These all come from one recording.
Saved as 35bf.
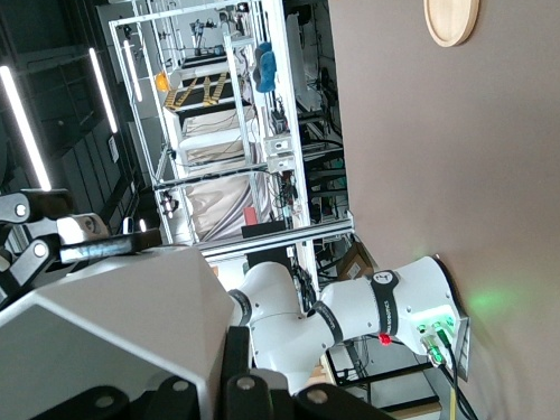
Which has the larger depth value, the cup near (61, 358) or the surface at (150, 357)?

The cup near (61, 358)

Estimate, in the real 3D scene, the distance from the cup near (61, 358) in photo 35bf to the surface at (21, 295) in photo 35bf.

About 0.088 meters

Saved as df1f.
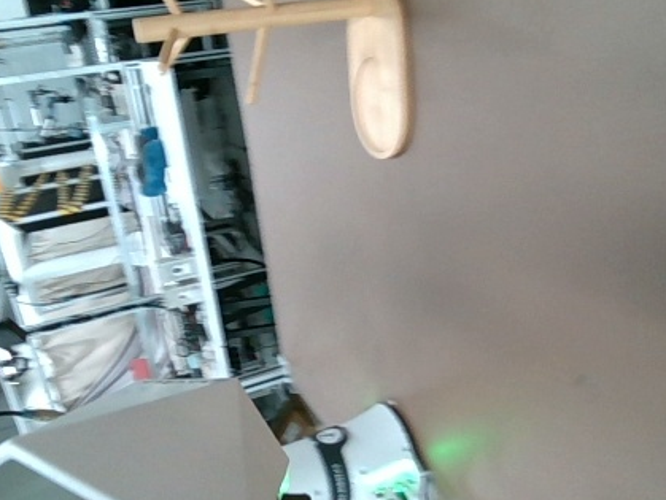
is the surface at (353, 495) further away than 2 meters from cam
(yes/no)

No

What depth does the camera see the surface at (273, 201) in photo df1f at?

About 1.451 meters

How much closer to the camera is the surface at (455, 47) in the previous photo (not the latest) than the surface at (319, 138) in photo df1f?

0.403 meters

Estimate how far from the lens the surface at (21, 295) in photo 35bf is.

About 0.223 meters

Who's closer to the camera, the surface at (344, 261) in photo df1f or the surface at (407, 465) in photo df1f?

The surface at (407, 465) in photo df1f

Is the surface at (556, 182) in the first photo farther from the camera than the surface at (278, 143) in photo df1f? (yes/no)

No

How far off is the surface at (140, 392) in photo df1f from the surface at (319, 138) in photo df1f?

About 0.947 meters

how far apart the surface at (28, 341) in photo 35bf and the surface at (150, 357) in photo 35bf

About 0.052 meters

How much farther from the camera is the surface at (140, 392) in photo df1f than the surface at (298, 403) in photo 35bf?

0.065 meters

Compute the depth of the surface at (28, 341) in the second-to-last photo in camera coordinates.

About 0.146 meters

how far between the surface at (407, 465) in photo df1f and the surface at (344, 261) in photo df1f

About 0.368 meters

